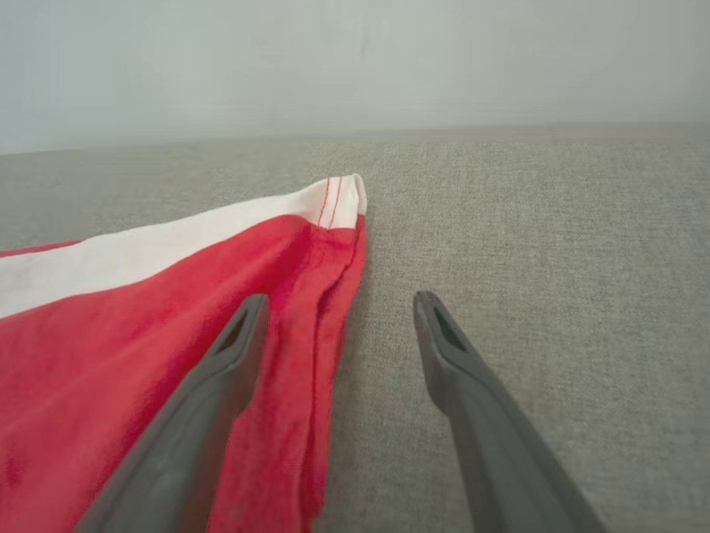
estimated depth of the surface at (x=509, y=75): 334 mm
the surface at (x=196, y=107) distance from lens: 446 mm
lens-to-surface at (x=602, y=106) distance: 329 mm
